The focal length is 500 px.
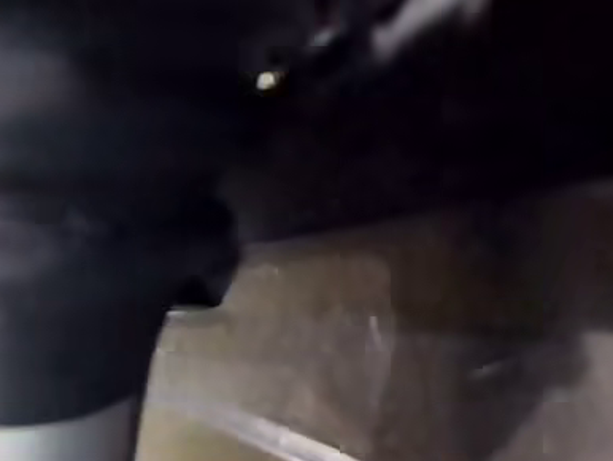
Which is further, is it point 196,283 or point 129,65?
point 196,283

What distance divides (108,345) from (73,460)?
0.082 ft

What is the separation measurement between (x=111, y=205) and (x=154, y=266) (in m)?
0.014

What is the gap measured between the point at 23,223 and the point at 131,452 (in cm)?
6.6

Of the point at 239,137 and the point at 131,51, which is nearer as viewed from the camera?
the point at 131,51

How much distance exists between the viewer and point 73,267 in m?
0.067

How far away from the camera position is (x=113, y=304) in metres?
0.080

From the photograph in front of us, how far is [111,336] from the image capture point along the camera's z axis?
0.268 ft

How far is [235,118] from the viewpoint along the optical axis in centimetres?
8.0

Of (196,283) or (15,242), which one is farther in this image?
(196,283)

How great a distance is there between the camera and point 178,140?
75mm

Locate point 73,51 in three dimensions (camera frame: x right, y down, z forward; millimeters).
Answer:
(-24, -18, 56)

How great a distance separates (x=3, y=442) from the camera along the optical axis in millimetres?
78

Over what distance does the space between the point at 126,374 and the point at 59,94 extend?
51 millimetres

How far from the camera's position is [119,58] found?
0.058 metres

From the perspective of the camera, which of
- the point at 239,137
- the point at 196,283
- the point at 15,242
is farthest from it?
the point at 196,283

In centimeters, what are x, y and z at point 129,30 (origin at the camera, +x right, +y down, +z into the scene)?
(-1.8, -2.0, 5.6)

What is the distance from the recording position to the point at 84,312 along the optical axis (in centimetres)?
7.3

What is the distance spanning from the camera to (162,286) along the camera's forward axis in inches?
3.43

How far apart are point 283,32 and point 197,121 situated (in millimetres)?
18

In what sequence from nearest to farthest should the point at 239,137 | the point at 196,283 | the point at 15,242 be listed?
the point at 15,242 → the point at 239,137 → the point at 196,283

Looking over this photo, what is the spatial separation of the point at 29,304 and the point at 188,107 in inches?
1.35

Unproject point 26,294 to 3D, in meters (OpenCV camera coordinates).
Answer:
(-0.035, 0.008, 0.063)
